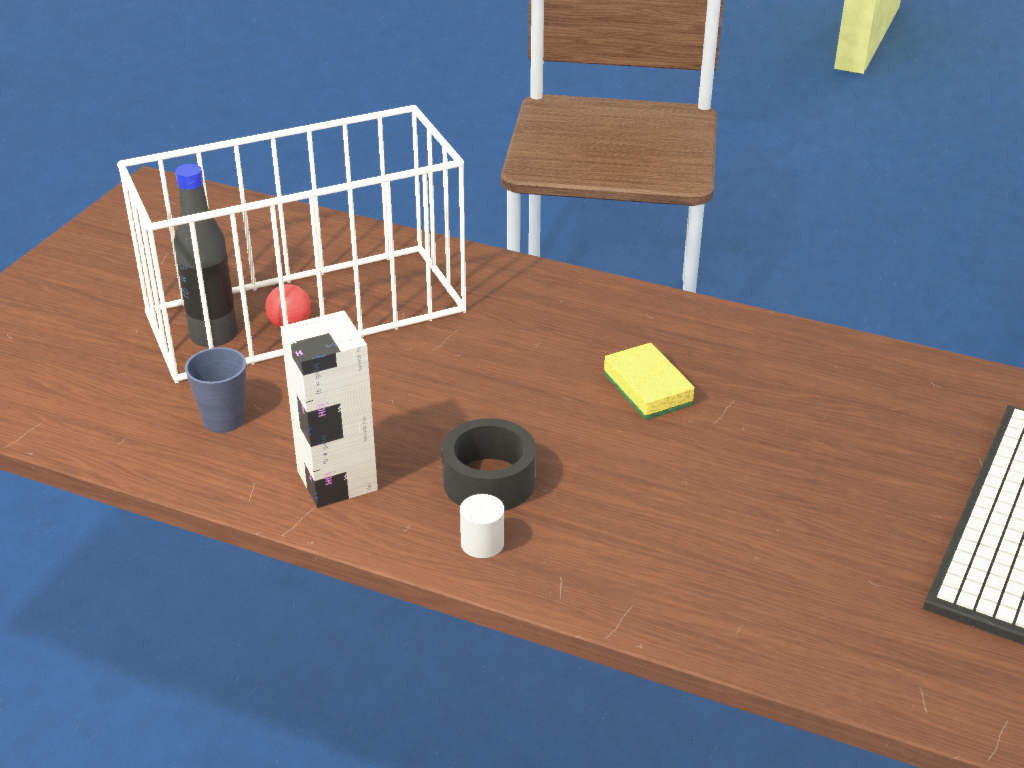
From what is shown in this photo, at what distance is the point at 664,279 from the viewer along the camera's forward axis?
3.424 meters

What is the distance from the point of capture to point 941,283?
11.200ft

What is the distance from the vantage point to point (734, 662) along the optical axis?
1.332 m

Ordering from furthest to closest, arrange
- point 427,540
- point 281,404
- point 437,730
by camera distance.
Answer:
1. point 437,730
2. point 281,404
3. point 427,540

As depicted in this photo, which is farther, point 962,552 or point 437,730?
point 437,730

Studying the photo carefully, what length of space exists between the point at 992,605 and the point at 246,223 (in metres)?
0.998

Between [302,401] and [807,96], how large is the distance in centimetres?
314.5

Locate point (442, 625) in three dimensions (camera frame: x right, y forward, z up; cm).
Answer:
(-12.5, 251.5, -43.4)

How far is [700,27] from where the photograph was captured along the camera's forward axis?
3.035 m

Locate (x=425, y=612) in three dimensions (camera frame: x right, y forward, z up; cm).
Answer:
(-15.7, 254.0, -41.5)

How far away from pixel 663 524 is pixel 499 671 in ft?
3.362

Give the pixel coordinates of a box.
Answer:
(330, 407)

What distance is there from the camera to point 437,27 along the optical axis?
15.217 ft

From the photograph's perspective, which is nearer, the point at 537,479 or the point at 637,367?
the point at 537,479

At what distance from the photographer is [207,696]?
93.84 inches

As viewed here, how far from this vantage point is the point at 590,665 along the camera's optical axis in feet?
8.009

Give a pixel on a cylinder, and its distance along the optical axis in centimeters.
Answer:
(482,525), 141.5 centimeters

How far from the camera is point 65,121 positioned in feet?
13.410

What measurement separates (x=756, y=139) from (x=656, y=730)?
2162mm
